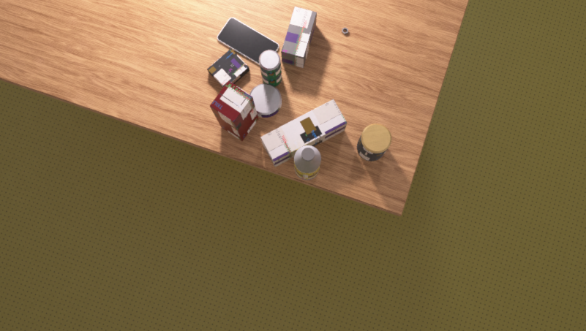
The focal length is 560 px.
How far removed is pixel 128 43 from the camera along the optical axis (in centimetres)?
150.7

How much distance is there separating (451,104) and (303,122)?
108.7 cm

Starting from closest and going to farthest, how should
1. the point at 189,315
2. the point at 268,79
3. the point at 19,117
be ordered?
the point at 268,79 < the point at 189,315 < the point at 19,117

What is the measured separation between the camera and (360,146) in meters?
1.38

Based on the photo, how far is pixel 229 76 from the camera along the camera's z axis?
145.7cm

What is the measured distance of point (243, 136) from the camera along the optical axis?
4.702 feet

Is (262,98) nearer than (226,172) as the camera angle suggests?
Yes

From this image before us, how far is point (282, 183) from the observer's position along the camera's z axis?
2212 mm

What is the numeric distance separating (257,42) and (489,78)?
1.20 m

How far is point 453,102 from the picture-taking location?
7.436 feet

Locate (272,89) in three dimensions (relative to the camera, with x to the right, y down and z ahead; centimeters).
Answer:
(-5.3, -19.7, 144.2)

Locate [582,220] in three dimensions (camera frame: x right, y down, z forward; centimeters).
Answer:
(113.5, 21.5, 217.3)

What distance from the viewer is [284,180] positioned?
2.21 metres

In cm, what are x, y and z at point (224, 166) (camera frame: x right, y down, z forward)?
(-27.3, 0.6, 222.7)

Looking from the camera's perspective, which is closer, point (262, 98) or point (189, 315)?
point (262, 98)

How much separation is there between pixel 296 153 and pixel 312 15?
382 mm

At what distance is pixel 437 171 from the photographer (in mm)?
2215

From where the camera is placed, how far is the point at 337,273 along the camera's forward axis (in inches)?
84.43

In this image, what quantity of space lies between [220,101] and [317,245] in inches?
40.92

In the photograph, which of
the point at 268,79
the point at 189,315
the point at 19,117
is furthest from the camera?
the point at 19,117

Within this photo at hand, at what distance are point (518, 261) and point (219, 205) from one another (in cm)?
118.2

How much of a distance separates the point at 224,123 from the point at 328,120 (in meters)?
0.26

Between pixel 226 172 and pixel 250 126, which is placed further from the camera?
pixel 226 172
